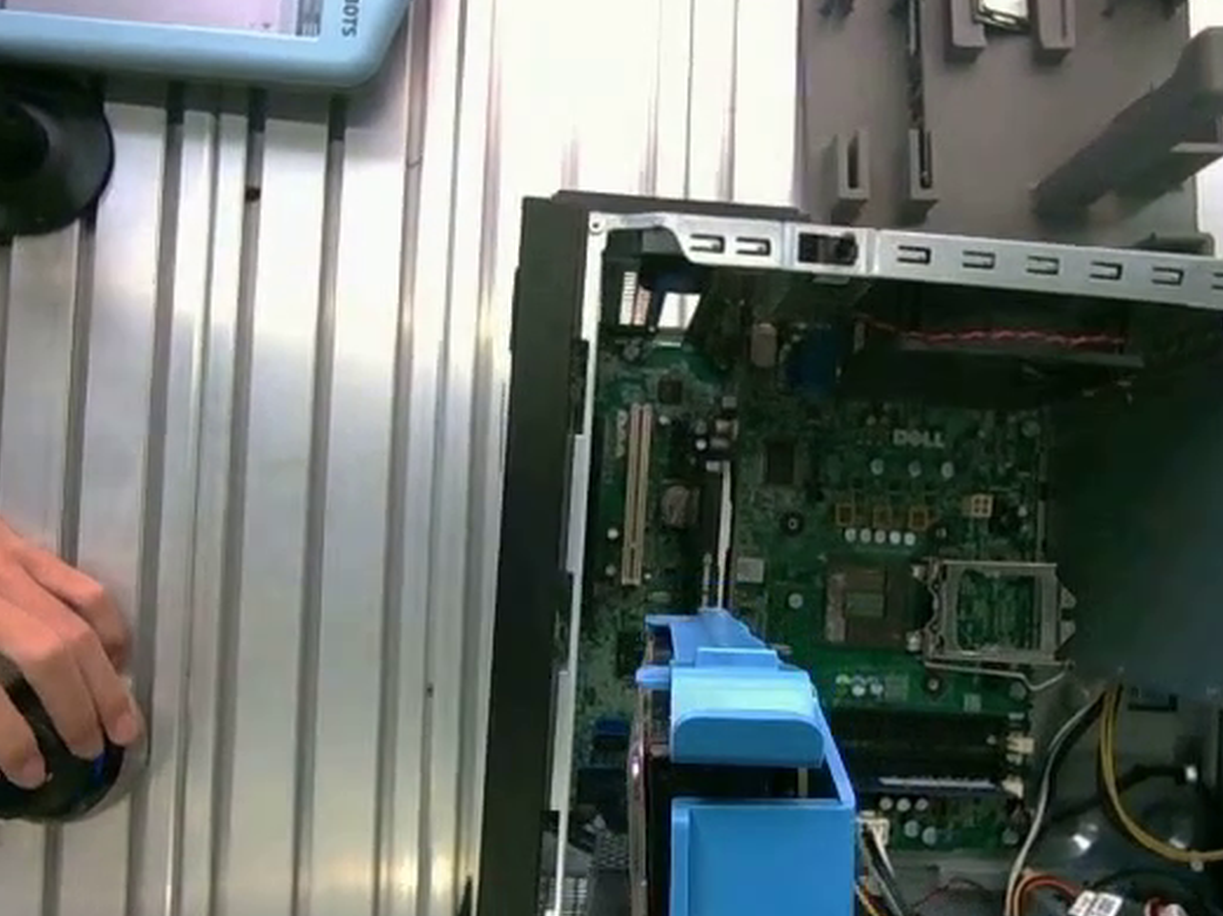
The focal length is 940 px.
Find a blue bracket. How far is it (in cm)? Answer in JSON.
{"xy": [764, 867], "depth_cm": 10.9}
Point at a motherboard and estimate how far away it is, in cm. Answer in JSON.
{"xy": [867, 527], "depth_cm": 46.0}
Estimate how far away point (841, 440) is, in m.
0.46
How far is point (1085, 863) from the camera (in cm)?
46.1
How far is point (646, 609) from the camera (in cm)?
45.2
